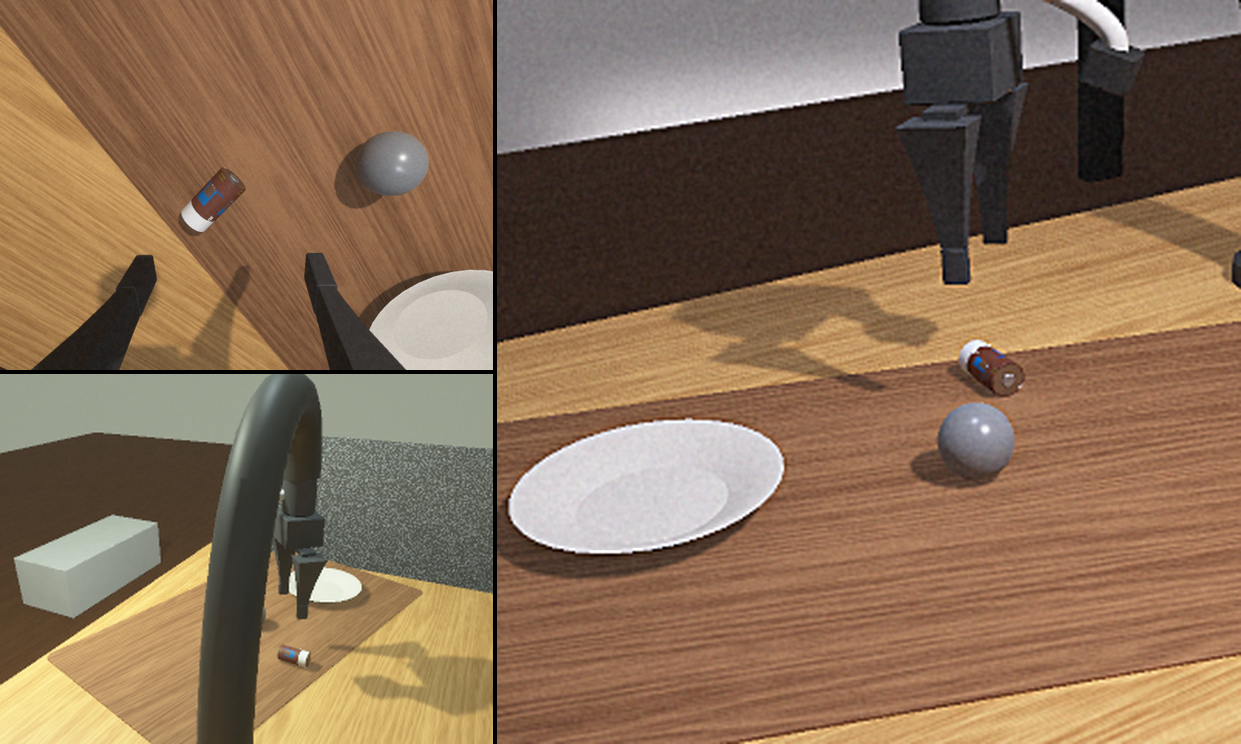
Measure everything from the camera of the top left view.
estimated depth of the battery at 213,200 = 207 mm
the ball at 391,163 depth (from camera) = 177 mm
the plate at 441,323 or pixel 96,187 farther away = the plate at 441,323
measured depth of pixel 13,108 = 211 mm
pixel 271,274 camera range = 261 mm
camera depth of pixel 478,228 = 243 mm
